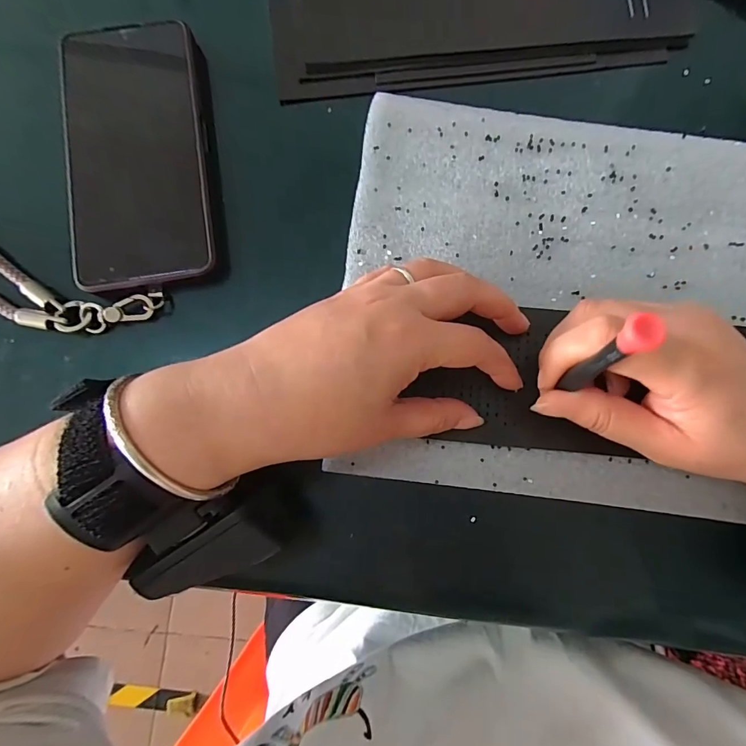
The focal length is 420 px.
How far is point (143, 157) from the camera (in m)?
0.241
